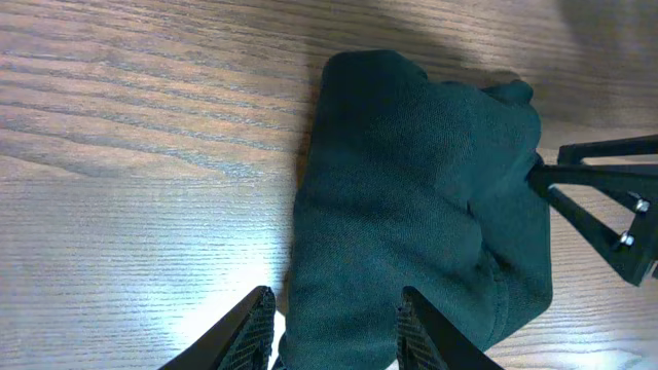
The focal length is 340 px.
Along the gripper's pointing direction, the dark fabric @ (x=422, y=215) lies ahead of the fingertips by 84 mm.
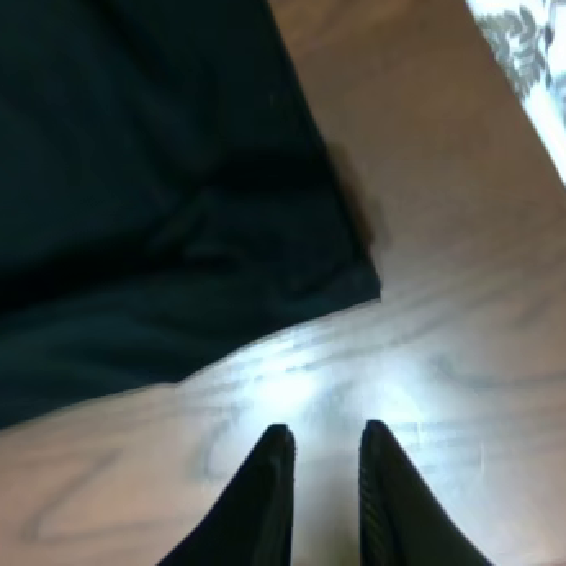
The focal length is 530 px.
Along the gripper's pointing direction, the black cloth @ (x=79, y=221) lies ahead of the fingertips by 199 mm.
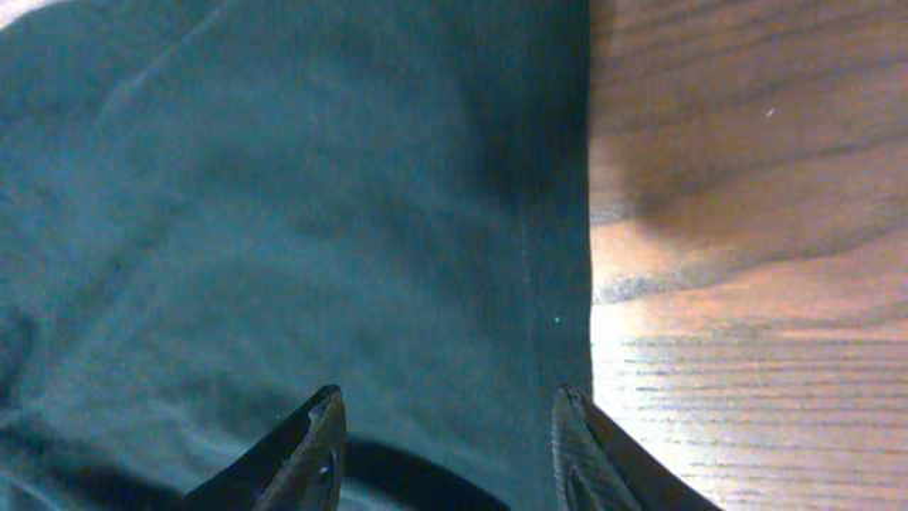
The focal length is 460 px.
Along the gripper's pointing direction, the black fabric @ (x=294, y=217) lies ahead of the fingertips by 89 mm.
